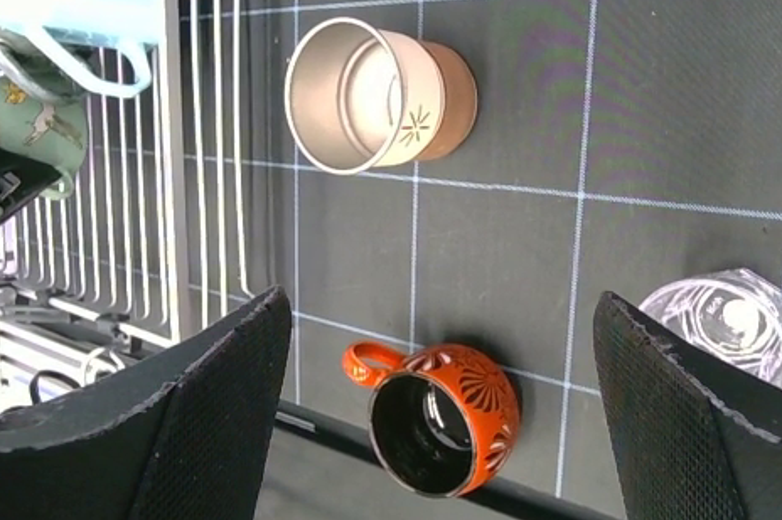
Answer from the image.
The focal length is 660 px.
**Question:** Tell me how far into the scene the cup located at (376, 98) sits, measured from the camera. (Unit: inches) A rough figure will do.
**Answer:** around 16 in

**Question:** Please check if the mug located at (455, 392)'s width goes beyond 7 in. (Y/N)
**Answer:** N

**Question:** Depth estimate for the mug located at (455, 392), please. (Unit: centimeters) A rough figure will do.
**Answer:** around 35 cm

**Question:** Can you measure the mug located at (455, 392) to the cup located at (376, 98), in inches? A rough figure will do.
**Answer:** around 7 in

